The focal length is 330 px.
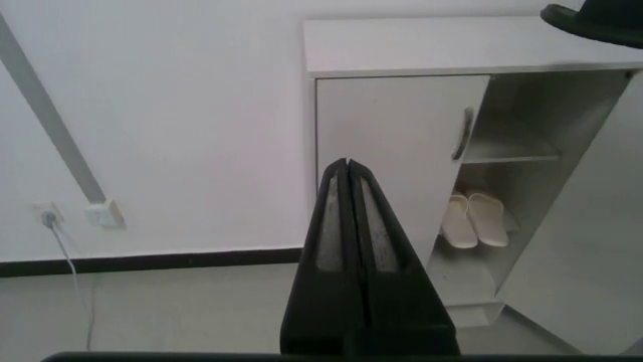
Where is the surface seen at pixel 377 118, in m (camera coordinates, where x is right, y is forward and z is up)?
(0.078, 0.458, 0.094)

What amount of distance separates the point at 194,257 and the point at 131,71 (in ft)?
1.92

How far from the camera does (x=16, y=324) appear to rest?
3.074 ft

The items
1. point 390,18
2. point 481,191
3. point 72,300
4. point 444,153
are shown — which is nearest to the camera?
point 444,153

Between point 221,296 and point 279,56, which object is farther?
point 221,296

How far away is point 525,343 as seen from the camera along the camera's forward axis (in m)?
0.91

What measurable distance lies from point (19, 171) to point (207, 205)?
1.453 ft

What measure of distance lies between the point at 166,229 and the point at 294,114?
528mm

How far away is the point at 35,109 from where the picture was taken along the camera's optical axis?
67.4cm

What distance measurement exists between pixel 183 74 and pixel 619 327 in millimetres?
1018

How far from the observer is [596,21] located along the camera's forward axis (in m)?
0.27

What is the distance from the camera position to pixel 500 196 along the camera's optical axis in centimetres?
83.5

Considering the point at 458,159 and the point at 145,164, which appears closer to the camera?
the point at 458,159

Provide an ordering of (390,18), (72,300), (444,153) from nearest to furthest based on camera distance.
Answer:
(444,153)
(390,18)
(72,300)

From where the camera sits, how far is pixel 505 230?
2.493 feet

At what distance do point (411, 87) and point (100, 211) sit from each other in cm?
84.0

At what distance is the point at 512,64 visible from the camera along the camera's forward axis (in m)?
0.43

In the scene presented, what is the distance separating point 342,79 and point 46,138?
0.72 m

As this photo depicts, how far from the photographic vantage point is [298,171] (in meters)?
0.84

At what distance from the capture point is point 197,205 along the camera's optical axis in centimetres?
90.3

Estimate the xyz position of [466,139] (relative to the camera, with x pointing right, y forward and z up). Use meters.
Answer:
(0.217, 0.490, 0.069)

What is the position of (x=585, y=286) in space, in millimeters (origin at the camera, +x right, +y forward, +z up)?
(539, 668, -205)

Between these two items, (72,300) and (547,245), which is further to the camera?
(72,300)
